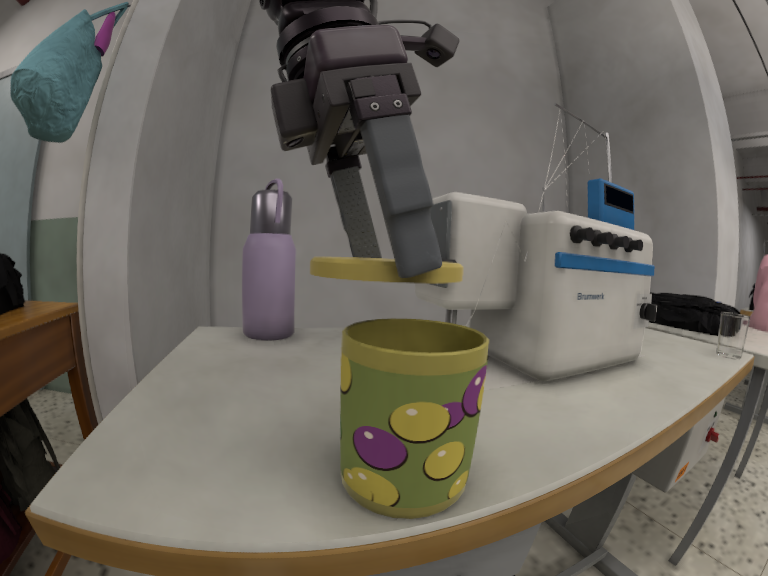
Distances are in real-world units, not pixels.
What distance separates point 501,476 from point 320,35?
30.0cm

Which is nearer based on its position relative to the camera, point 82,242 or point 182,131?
point 82,242

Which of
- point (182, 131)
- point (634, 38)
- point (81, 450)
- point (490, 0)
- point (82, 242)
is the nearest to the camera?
point (81, 450)

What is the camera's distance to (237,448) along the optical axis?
0.228 m

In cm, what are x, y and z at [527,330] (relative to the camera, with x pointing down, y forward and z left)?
(5.8, 41.9, -19.5)

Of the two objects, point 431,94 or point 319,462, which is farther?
point 431,94

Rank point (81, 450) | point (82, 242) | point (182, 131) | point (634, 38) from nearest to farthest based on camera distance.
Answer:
point (81, 450) → point (82, 242) → point (182, 131) → point (634, 38)

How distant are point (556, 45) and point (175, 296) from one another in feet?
10.826

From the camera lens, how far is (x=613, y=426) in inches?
10.41

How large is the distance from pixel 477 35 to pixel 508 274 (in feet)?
7.887

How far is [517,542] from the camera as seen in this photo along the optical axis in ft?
0.652

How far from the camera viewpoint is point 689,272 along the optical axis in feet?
4.254

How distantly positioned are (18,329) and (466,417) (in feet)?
2.934

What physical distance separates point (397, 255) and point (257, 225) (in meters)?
0.461

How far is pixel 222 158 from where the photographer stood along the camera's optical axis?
155.4cm

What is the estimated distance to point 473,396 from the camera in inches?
6.73

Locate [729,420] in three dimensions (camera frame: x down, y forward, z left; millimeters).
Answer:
(903, 1235, -2355)

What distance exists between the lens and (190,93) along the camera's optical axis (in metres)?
0.940

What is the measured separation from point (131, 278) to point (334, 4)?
2.750 ft

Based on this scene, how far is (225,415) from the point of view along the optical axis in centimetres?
27.8

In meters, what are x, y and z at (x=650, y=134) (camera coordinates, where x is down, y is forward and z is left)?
(-0.967, 1.453, -1.678)

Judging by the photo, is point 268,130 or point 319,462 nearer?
point 319,462

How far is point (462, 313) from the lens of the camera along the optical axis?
2.063 meters
